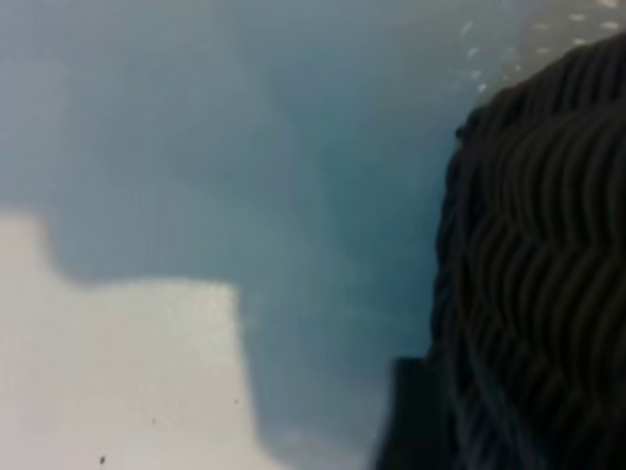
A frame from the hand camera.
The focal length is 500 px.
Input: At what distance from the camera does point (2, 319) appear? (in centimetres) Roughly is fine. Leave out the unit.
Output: 10
